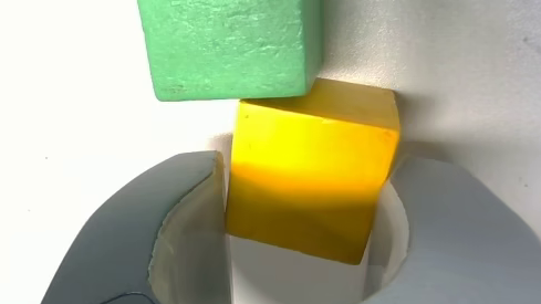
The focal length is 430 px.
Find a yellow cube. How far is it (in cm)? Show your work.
Pixel: (312, 155)
Edge pixels: (233, 151), (385, 179)
Size in pixels = sqrt((385 - 233)^2 + (179 - 151)^2) = 155 px
True size: about 3.8 cm
Distance from the camera = focal length * true size / size in pixels = 430 * 3.8 / 155 = 10.5 cm
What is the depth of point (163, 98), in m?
0.114
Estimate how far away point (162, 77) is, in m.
0.111
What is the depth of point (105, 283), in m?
0.079
